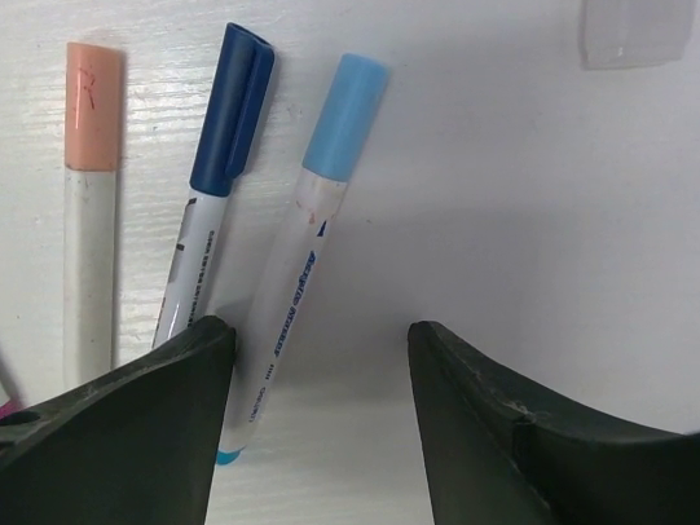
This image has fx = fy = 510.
<question>How far is the surface at [262, 95] from me, looking through this camera? In centimetres, please. Digits only.</question>
<answer>12.6</answer>
<question>Does the surface at [469, 175] or the surface at [152, 369] sit farther from the camera?</question>
<answer>surface at [469, 175]</answer>
<question>which of the surface at [284, 241] and the surface at [154, 424] does the camera see from farther away</question>
<answer>surface at [284, 241]</answer>
